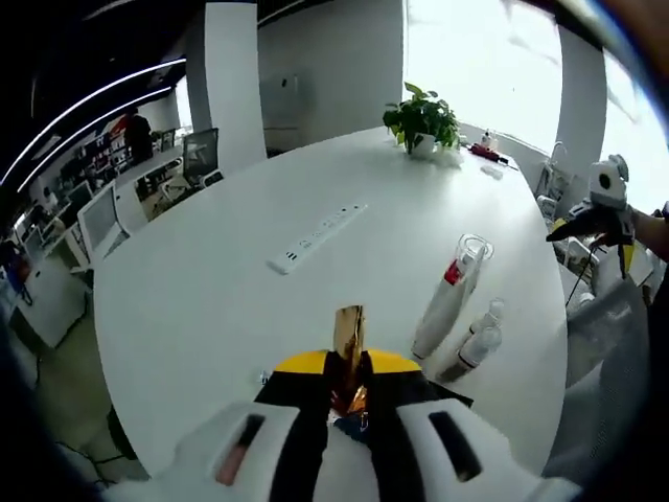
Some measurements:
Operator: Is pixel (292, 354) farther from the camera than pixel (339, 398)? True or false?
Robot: true
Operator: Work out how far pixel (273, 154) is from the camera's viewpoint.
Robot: Roughly 337.5 cm.
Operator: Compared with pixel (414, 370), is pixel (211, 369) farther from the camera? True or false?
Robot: true
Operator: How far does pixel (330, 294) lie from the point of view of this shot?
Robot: The depth is 35.4 cm.
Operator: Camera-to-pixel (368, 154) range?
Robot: 94.4 cm from the camera.
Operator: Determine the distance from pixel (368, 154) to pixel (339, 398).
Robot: It comes to 100.8 cm.
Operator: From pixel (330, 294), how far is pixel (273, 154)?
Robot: 364.2 cm or so.
